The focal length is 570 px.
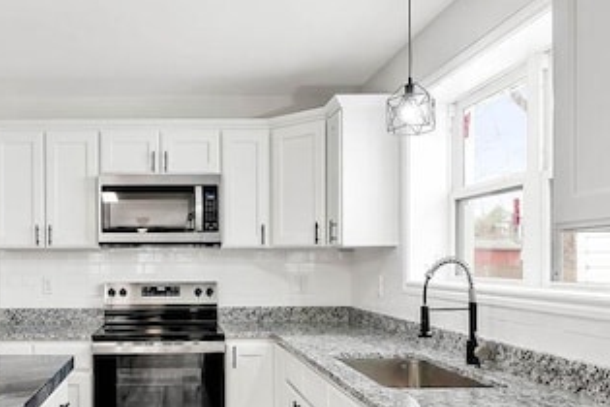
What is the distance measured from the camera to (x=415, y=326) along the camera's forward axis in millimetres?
3040

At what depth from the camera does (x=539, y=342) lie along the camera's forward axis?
2096 mm

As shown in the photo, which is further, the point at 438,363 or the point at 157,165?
the point at 157,165

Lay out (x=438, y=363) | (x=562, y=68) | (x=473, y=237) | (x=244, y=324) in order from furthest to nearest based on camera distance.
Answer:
(x=244, y=324)
(x=473, y=237)
(x=438, y=363)
(x=562, y=68)

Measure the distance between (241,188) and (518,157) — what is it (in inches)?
62.8

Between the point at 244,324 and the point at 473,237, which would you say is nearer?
the point at 473,237

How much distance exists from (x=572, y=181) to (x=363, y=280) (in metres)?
2.50

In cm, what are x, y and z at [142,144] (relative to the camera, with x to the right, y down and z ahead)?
(-101, -37, 348)

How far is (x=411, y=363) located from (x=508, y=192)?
85 cm

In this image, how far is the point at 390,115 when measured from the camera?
2601mm

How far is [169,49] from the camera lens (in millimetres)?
3088

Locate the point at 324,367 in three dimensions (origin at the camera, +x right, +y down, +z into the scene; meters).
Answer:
(0.07, 0.64, 2.22)

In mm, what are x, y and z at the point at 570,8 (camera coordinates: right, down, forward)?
(544, -404, 1414)

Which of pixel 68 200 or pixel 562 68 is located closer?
pixel 562 68

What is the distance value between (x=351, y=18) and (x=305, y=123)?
818mm

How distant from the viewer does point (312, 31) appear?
3029 mm

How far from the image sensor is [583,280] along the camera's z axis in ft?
7.11

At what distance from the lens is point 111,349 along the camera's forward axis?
2.99 metres

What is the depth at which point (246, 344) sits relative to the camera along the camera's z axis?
324 cm

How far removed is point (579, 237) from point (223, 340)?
1.81 meters

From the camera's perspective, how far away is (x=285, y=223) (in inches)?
140

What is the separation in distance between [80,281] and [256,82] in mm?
1737

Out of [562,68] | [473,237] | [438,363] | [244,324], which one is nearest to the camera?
[562,68]
